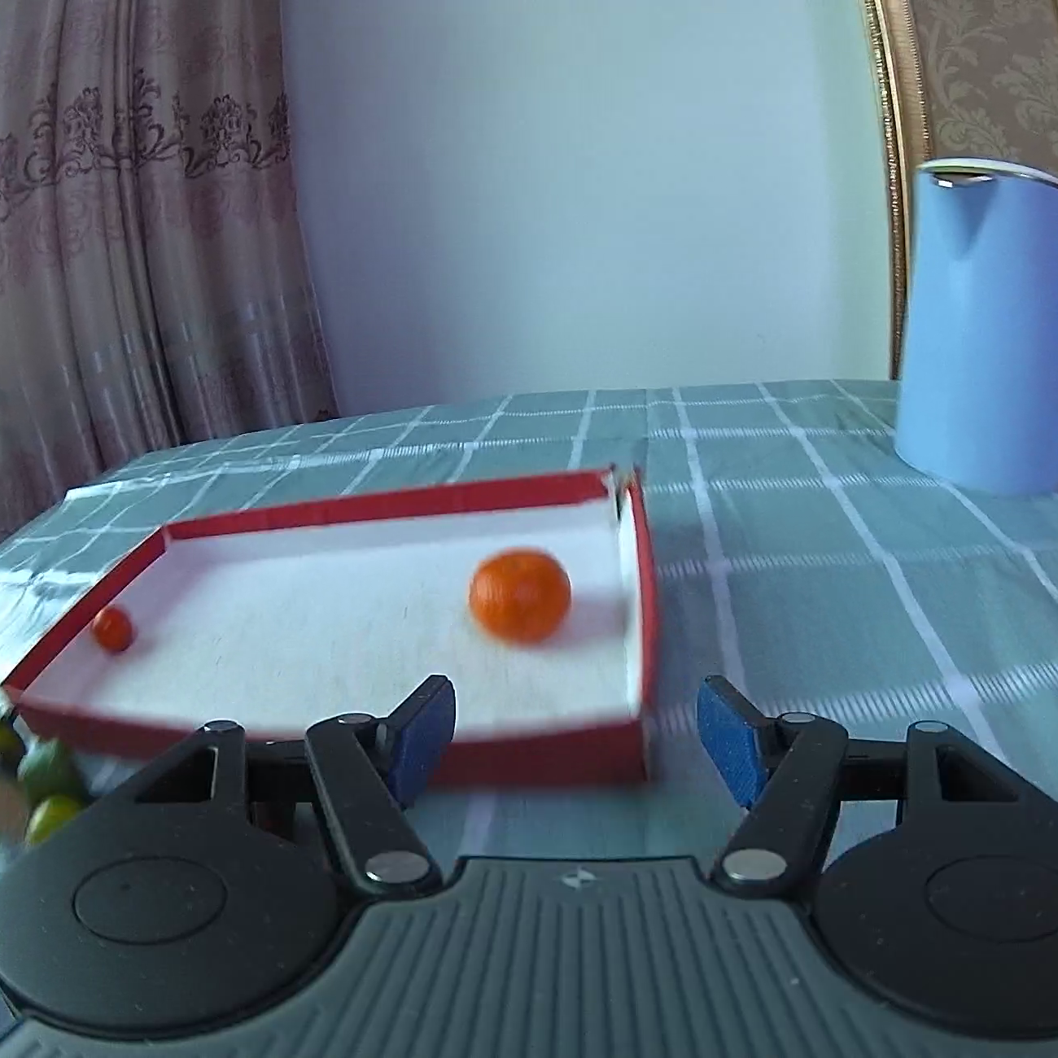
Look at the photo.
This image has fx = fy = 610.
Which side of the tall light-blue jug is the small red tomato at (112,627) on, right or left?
left
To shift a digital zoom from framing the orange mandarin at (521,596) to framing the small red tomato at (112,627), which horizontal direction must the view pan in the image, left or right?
left
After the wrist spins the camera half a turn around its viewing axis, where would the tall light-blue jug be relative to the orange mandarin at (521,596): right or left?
left
